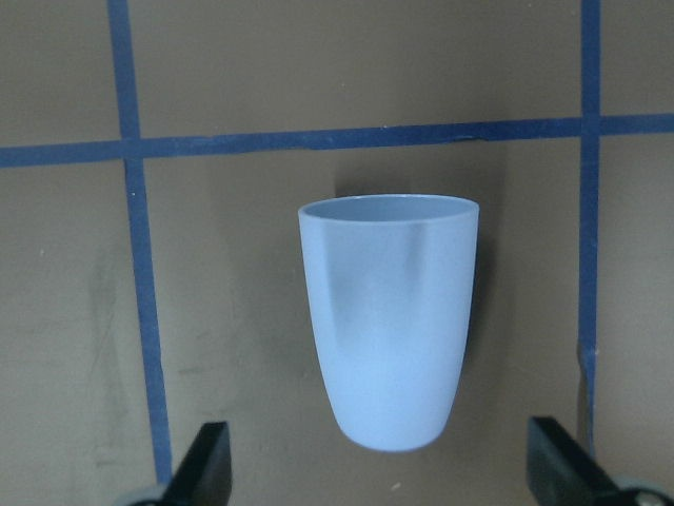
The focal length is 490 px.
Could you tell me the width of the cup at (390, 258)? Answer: about 6.7 centimeters
